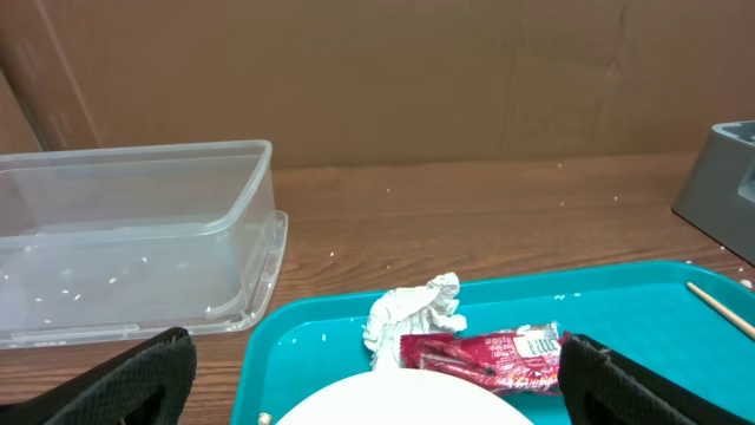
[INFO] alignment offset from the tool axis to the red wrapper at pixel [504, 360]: right by 0.090 meters, down by 0.142 meters
